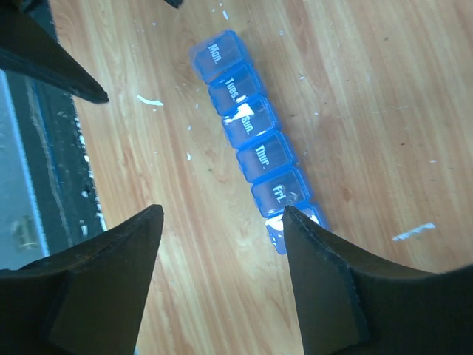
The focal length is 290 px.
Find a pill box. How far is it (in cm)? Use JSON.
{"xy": [239, 84], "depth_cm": 21.4}
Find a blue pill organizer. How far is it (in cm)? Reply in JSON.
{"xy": [220, 59], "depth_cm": 21.4}
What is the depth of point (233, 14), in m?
0.236
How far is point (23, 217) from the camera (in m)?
0.393
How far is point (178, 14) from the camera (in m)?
0.261
